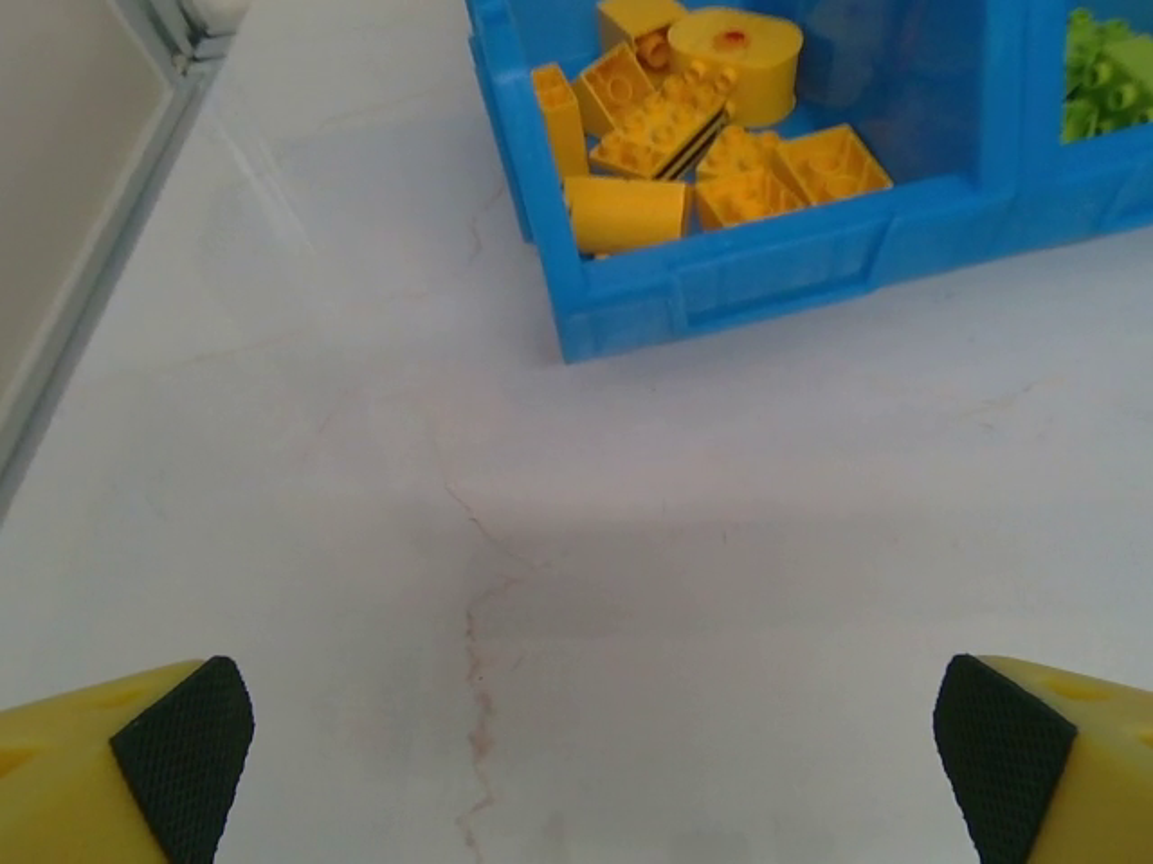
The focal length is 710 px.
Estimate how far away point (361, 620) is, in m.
0.233
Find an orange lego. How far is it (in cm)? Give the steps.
Pixel: (826, 166)
Opposite edges: (786, 179), (870, 155)
Apparent size = sqrt((870 - 786)**2 + (179 - 155)**2) = 87 px
Actual size ~ 3.4 cm
Depth = focal length * actual size / apparent size = 710 * 3.4 / 87 = 27.7 cm
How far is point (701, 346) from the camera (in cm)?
27.2
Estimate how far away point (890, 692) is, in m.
0.198
